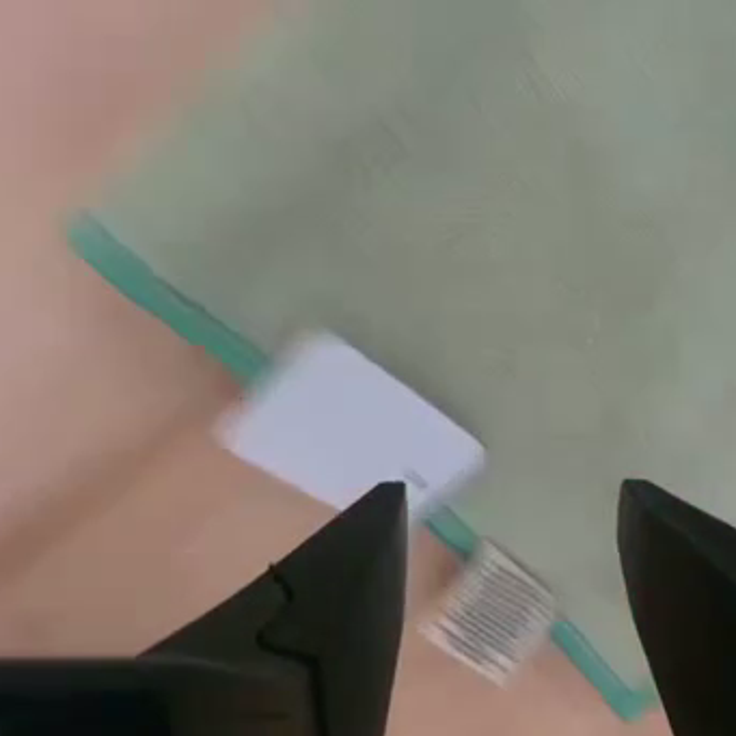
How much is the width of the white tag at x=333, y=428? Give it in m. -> Approximately 0.03 meters.
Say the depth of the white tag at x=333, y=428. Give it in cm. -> Approximately 15 centimeters.
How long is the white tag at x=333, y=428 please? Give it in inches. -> Approximately 2 inches.
